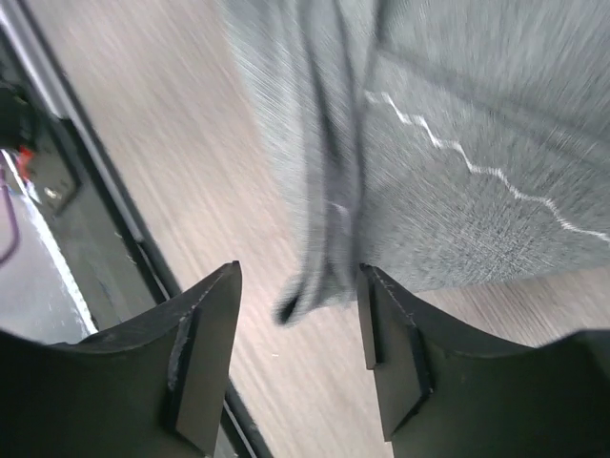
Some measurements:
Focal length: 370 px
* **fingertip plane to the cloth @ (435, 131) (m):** 0.075
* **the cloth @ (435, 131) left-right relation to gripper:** right
